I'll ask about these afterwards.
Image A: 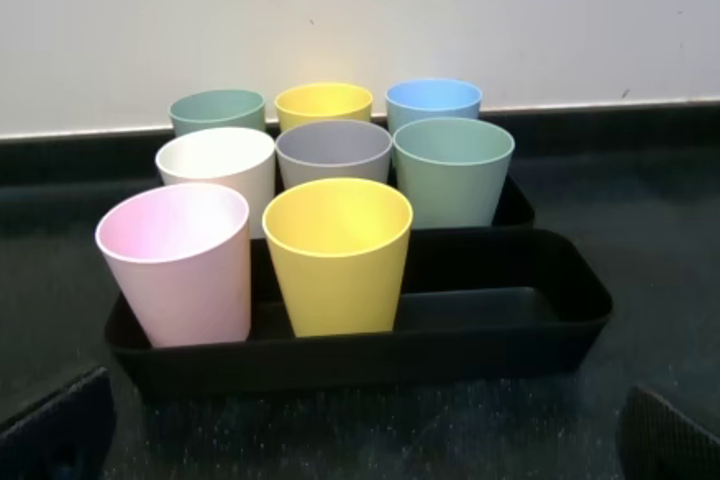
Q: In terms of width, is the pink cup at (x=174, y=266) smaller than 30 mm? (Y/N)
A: N
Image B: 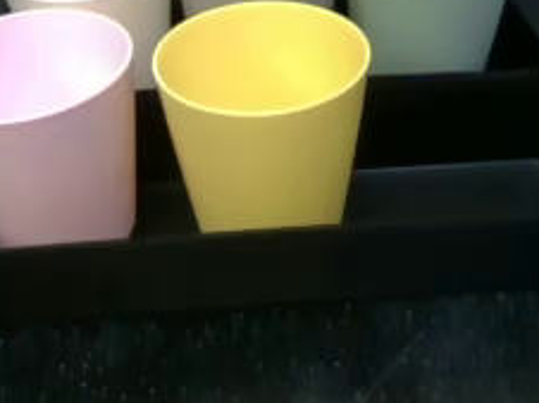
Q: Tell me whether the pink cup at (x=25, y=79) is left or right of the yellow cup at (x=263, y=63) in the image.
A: left
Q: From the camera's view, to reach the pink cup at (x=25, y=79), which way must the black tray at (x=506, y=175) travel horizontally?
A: left
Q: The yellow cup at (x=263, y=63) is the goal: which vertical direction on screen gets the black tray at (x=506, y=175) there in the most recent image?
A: up
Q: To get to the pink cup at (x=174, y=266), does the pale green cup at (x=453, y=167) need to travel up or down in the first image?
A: down
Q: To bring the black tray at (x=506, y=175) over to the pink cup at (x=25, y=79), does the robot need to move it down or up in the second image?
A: up
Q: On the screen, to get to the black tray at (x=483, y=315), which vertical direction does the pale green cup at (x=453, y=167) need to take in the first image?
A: down
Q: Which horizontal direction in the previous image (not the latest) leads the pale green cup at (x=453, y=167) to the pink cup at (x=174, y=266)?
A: left
